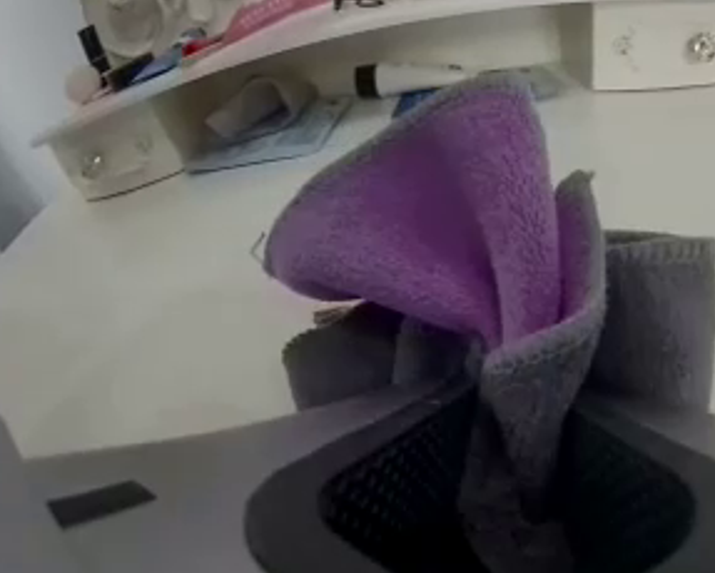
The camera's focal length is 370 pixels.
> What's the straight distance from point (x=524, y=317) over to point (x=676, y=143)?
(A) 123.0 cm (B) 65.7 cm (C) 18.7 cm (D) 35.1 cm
(C) 18.7 cm
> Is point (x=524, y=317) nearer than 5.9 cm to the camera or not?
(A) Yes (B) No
(B) No
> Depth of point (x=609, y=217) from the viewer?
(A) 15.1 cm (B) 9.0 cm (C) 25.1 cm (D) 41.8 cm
(A) 15.1 cm
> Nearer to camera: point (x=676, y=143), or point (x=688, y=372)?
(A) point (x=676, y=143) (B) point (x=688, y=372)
(B) point (x=688, y=372)
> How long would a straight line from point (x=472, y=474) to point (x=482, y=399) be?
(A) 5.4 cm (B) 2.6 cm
(B) 2.6 cm
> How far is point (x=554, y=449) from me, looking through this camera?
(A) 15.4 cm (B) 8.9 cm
(B) 8.9 cm
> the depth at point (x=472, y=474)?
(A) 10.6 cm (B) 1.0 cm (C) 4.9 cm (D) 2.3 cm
(A) 10.6 cm
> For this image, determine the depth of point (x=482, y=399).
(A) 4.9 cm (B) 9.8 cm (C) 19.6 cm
(B) 9.8 cm
